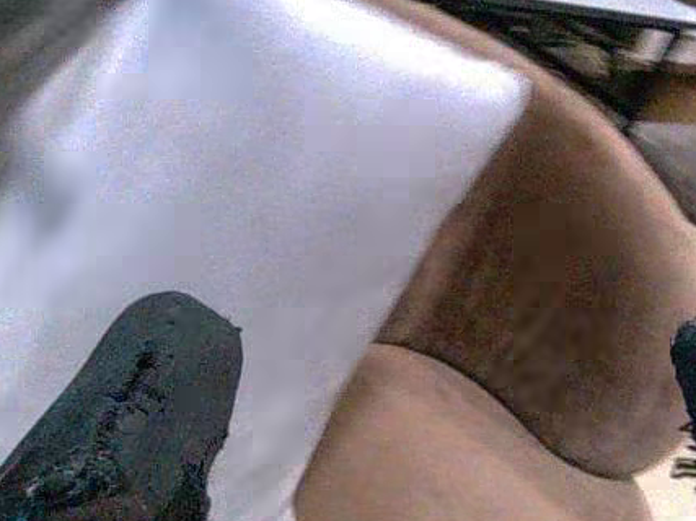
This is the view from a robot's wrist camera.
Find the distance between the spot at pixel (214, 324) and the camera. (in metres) 0.096 metres
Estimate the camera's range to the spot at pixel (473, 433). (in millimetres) 694 millimetres
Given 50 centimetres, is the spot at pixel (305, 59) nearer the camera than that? yep
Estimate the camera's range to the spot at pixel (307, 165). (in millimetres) 331 millimetres
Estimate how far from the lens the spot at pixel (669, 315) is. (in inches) 24.3 inches
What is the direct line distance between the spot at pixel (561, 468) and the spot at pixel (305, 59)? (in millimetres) 553 millimetres
